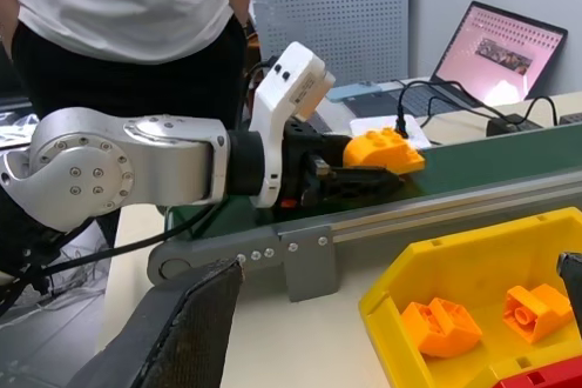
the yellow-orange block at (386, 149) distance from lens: 37.5 cm.
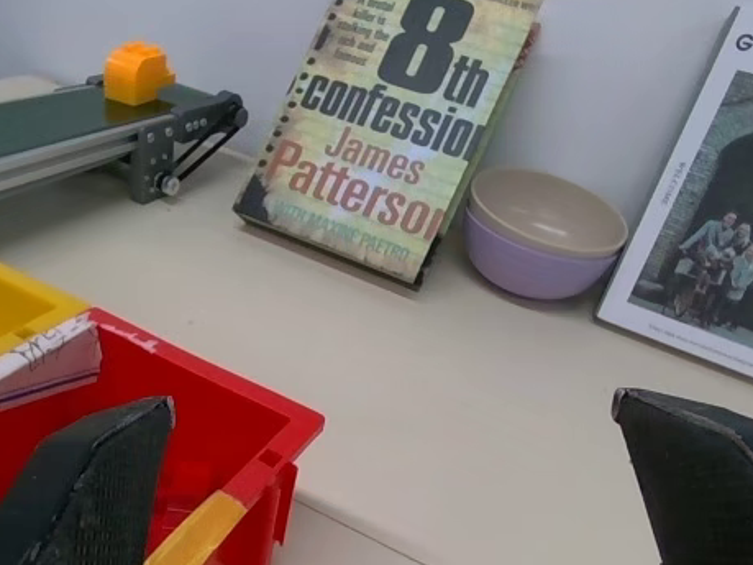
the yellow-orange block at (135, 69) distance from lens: 54.7 cm.
